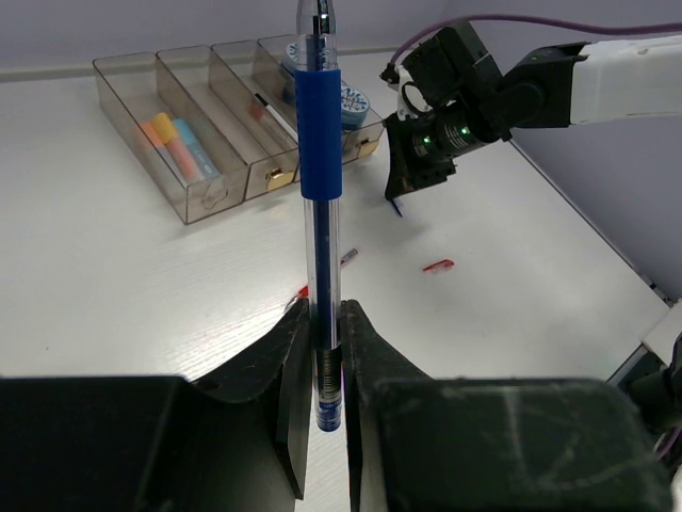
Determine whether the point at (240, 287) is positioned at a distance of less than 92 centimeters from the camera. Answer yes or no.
Yes
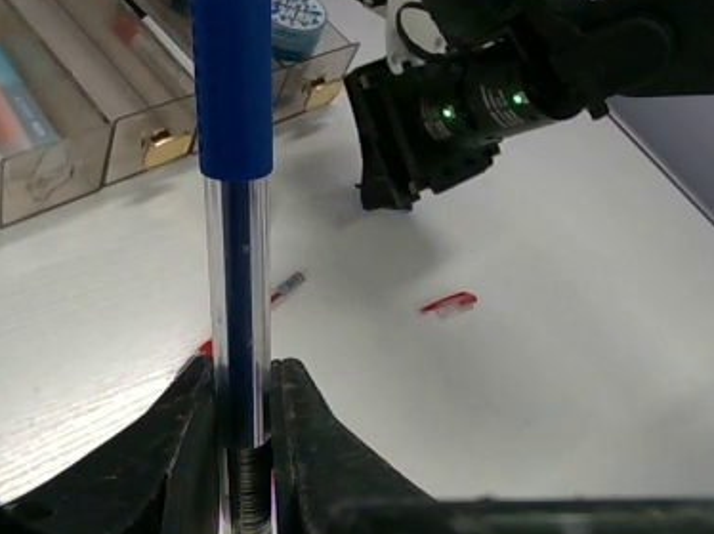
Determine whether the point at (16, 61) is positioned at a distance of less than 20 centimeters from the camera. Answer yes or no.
No
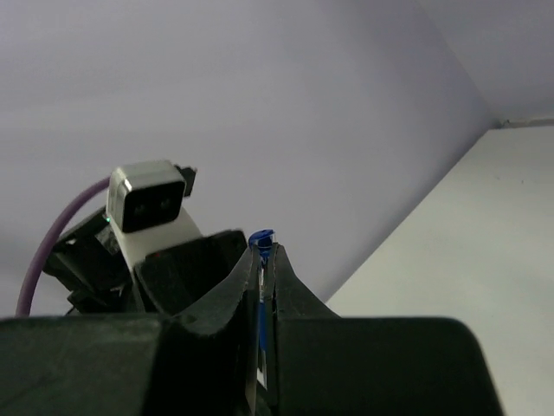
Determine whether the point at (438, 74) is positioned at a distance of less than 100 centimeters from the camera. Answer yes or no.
Yes
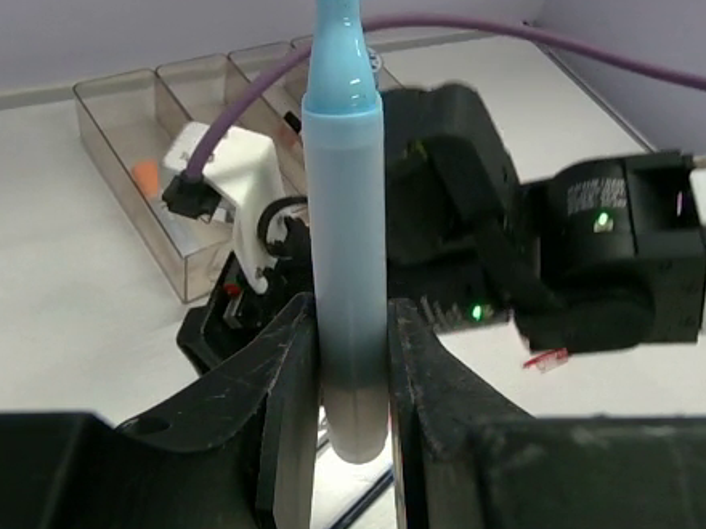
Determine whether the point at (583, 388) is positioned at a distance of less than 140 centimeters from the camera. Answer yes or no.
Yes
